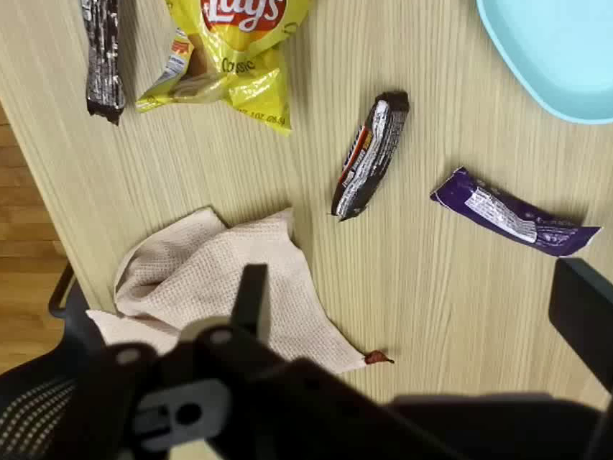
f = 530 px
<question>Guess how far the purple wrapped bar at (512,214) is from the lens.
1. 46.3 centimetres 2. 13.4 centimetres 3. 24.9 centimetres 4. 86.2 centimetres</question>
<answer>1</answer>
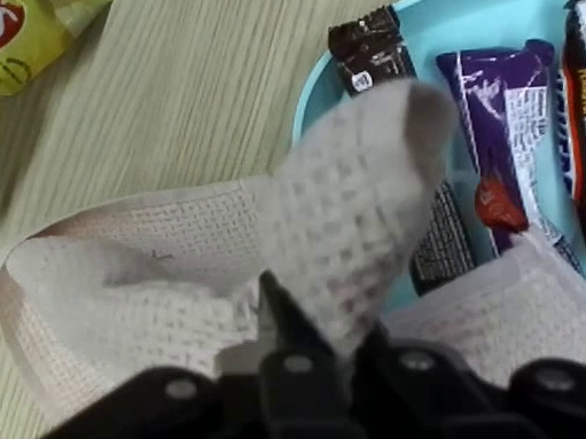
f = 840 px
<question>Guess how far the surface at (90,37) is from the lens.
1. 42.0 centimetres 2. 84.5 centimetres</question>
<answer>1</answer>
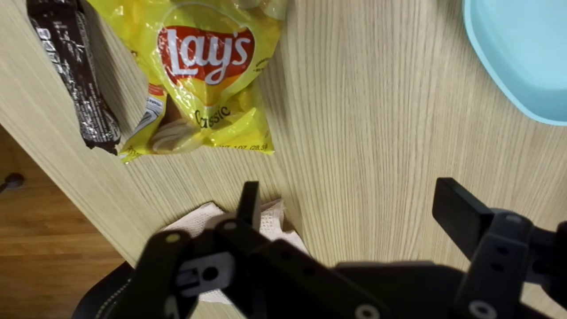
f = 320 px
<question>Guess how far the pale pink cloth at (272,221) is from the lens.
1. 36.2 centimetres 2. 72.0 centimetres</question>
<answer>1</answer>
